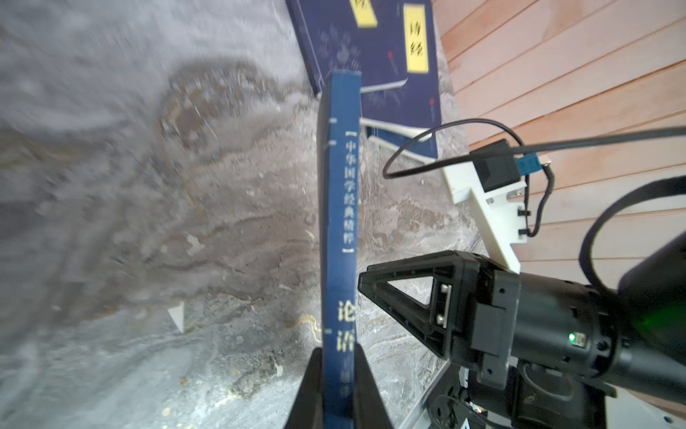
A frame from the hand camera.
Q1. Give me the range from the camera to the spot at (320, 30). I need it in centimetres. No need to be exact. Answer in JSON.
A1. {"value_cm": 27}

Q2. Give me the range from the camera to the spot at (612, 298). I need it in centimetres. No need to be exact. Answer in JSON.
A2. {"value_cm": 15}

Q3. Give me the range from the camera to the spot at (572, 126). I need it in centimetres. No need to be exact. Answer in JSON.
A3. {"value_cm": 44}

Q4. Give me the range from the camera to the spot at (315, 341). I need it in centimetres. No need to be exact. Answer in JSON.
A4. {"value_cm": 23}

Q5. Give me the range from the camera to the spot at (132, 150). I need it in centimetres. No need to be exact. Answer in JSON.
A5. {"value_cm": 17}

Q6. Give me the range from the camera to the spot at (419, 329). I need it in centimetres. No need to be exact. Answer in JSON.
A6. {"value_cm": 17}

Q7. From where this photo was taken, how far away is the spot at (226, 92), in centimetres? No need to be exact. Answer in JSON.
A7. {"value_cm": 21}

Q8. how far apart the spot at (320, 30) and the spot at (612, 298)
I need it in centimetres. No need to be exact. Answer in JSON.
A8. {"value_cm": 33}

